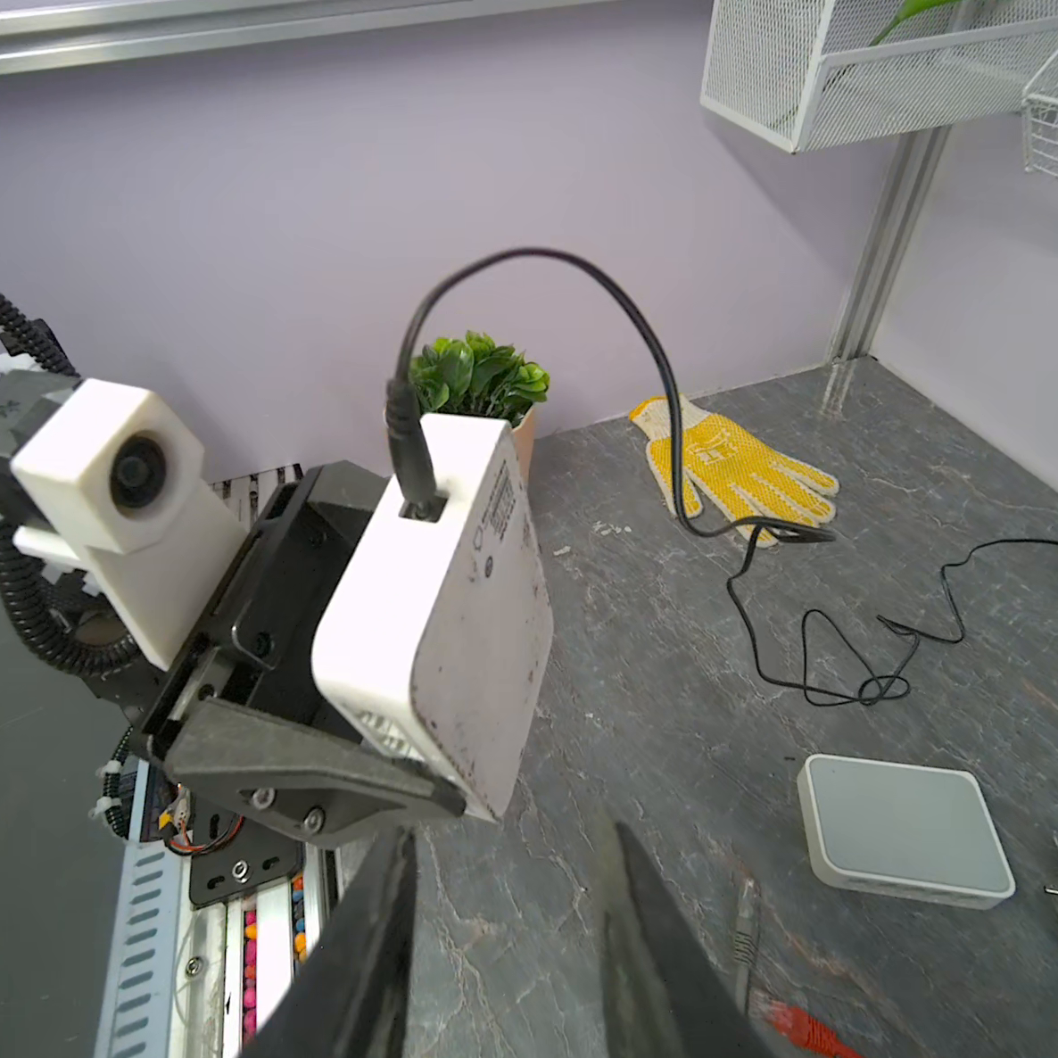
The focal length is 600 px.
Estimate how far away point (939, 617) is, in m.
0.49
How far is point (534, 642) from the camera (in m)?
0.19
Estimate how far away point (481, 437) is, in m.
0.15
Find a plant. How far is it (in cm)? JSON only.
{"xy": [472, 376], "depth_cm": 50.7}
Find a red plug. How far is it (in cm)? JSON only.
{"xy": [799, 1028], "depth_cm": 31.8}
